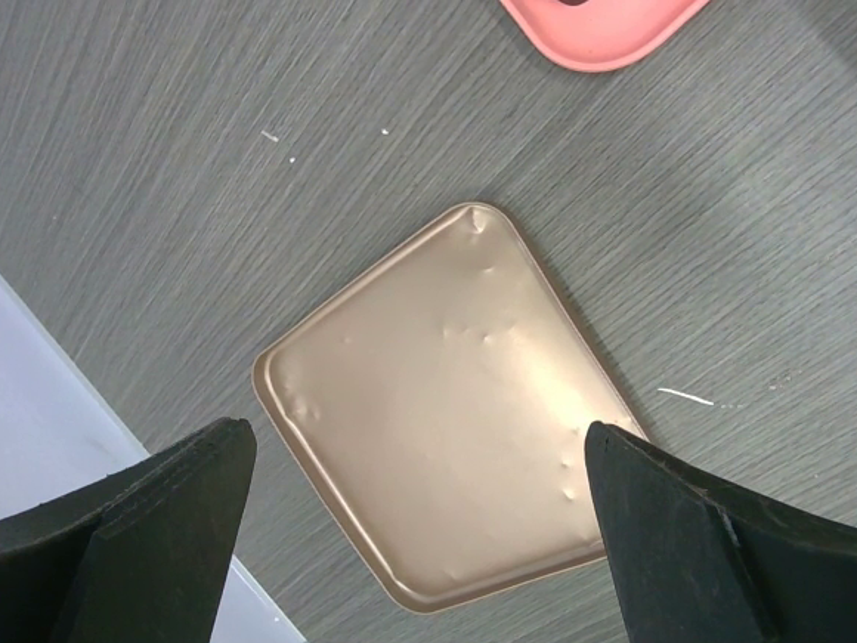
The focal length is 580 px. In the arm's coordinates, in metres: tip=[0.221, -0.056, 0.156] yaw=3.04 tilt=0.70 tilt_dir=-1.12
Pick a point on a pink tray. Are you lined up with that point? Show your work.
Pink tray: pixel (596, 36)
Where the gripper would land if it went straight down: (541, 316)
Error right in the image ≈ 0.016 m
Error up in the image ≈ 0.117 m
Image right, in the arm's axes = (cos(yaw), sin(yaw)) = (cos(3.04), sin(3.04)) = (-0.995, 0.101)
Image up, in the arm's axes = (-sin(yaw), cos(yaw)) = (-0.101, -0.995)
Move = error right · image right + error up · image up = 0.016 · (-0.995, 0.101) + 0.117 · (-0.101, -0.995) = (-0.028, -0.115) m
Goal = tip + move = (0.221, -0.056) + (-0.028, -0.115) = (0.193, -0.171) m
Length of the move = √((-0.028)² + (-0.115)²) = 0.118 m
Lined up (within 0.02 m)? 0.118 ≥ 0.02, so no
